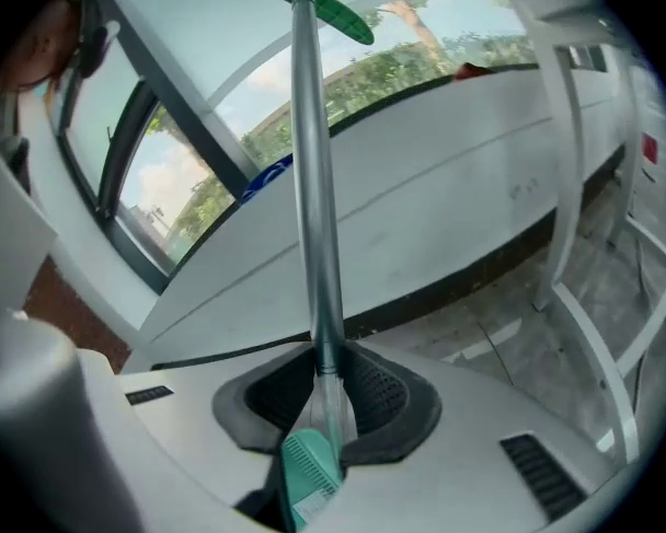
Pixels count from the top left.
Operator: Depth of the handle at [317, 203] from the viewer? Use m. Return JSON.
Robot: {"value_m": 0.080}
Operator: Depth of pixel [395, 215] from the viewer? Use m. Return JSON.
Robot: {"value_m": 0.227}
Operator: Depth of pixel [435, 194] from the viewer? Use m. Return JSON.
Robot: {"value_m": 0.208}
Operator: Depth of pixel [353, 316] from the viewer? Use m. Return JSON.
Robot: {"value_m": 0.348}
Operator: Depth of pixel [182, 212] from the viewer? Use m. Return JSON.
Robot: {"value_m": 0.565}
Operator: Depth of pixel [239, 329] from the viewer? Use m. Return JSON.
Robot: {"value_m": 0.410}
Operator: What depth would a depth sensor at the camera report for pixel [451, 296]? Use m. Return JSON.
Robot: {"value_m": 0.309}
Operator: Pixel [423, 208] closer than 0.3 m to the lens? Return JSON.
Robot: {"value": true}
